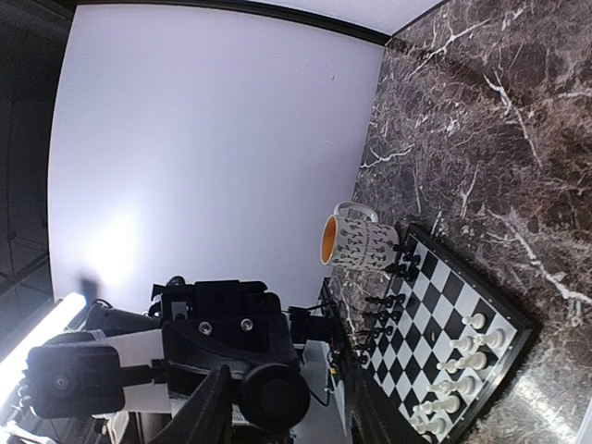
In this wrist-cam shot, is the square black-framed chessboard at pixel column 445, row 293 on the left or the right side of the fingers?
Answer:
right
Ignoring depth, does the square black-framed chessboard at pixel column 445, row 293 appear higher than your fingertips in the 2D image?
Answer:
yes
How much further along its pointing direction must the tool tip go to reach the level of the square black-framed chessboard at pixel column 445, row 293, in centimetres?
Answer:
20.9 cm
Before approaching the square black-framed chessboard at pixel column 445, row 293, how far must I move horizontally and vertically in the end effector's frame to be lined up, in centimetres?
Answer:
right: 18.7 cm, down: 13.6 cm
